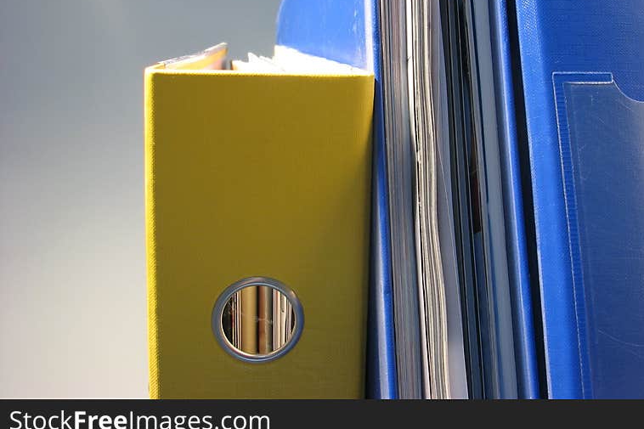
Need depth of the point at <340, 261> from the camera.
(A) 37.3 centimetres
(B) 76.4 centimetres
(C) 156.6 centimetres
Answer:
(A) 37.3 centimetres
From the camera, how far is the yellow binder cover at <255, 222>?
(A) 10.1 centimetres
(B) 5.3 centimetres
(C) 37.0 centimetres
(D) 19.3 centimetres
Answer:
(C) 37.0 centimetres
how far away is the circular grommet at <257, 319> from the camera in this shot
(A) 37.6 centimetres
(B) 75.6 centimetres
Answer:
(A) 37.6 centimetres
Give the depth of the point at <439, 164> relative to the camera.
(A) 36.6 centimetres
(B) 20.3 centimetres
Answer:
(A) 36.6 centimetres
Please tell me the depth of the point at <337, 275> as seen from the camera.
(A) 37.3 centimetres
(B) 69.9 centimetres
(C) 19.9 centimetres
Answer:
(A) 37.3 centimetres
